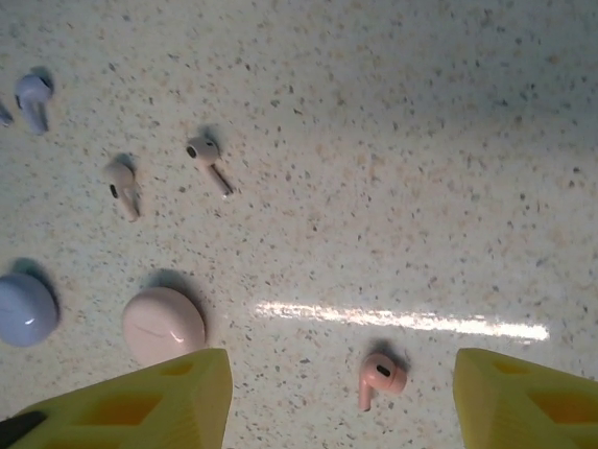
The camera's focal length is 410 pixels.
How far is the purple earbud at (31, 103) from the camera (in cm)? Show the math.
Actual span ≈ 2.8 cm
Opposite edges: (28, 123), (36, 74)
Span in the image = sqrt((36 - 28)^2 + (123 - 74)^2) = 50 px
Distance = focal length * actual span / span in the image = 410 * 2.8 / 50 = 23.0 cm
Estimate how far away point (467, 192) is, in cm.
16.9
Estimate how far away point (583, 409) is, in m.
0.069
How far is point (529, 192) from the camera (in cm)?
16.1
